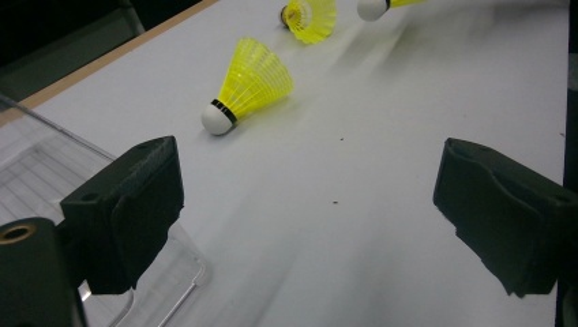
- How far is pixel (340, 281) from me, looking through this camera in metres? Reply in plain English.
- Approximately 0.158 m.
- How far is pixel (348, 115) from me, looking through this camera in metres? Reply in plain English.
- Approximately 0.253 m.
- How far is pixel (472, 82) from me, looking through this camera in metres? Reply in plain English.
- Approximately 0.260 m.
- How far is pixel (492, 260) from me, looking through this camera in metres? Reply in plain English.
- Approximately 0.074 m.
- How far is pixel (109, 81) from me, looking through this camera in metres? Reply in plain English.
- Approximately 0.374 m.
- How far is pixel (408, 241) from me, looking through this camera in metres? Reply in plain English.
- Approximately 0.167 m.
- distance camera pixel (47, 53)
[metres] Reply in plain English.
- The depth is 1.372 m.
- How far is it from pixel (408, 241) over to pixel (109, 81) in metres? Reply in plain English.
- 0.391 m or so.
